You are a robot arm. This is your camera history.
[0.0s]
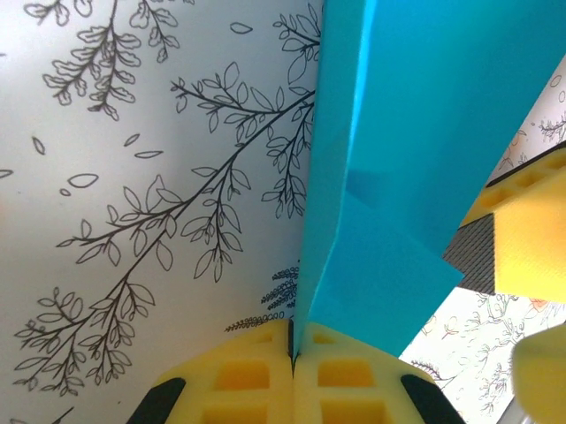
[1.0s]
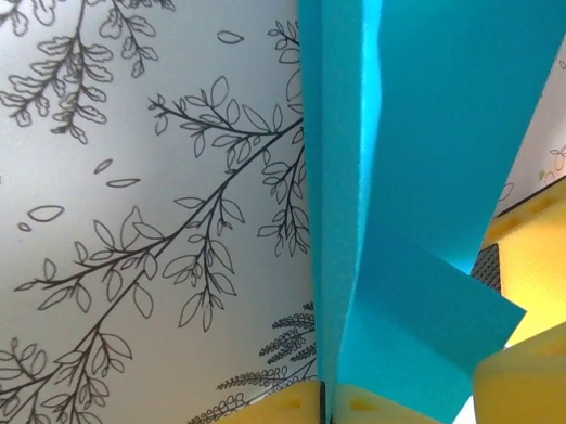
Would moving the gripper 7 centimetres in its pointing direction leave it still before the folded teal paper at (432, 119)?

no

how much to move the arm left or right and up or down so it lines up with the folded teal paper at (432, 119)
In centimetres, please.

right: 2.5 and up: 5.6

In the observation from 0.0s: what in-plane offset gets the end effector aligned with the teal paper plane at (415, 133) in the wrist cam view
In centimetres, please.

right: 3.8 and up: 4.8

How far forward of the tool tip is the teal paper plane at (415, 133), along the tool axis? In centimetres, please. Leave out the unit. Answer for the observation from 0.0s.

3.8

